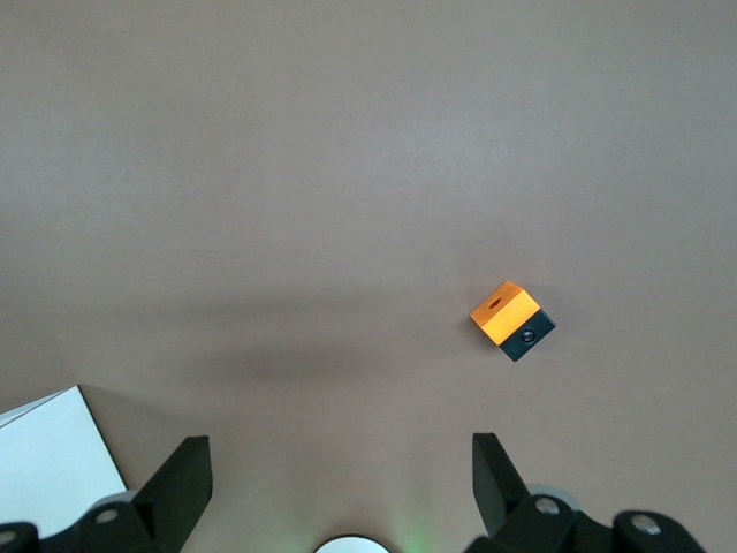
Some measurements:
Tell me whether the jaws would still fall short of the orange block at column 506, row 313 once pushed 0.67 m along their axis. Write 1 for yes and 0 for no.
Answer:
0
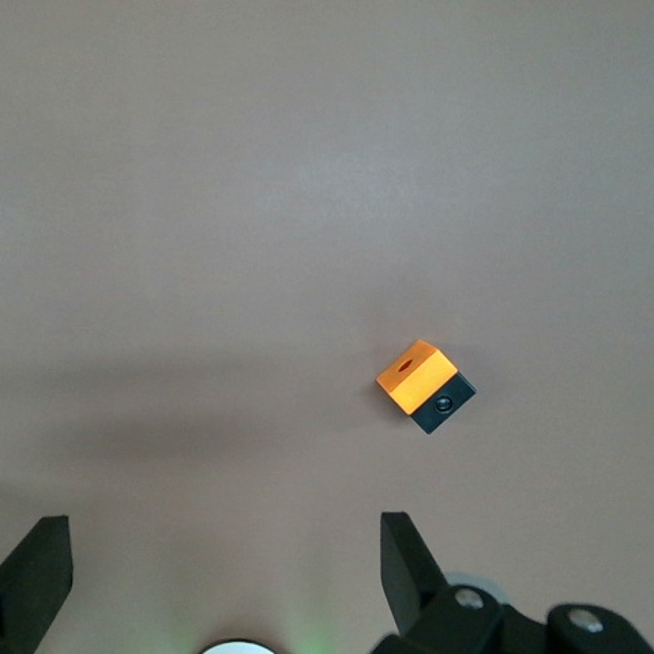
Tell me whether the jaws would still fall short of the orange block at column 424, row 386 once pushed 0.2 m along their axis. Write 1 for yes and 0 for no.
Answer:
1
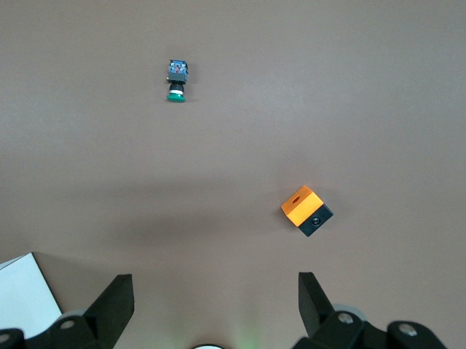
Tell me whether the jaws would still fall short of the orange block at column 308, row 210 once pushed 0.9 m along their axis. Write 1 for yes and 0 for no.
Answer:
0
